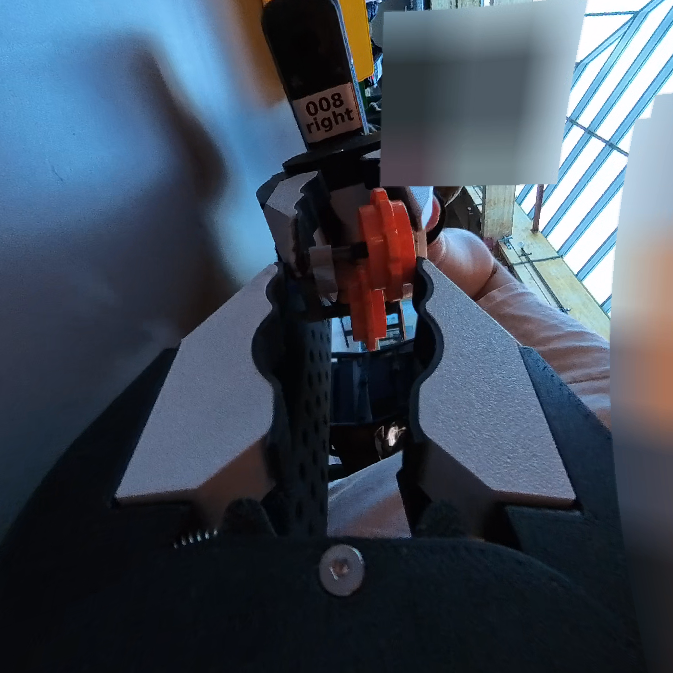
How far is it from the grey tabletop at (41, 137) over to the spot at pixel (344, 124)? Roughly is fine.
0.19 meters
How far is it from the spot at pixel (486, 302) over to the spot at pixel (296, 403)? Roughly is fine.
0.31 meters
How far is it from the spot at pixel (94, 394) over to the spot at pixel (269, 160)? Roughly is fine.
0.27 meters
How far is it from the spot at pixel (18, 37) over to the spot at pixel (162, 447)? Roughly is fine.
0.11 meters
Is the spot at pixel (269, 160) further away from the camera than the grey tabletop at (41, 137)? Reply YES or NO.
YES
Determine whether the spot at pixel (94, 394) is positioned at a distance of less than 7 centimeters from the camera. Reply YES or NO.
NO
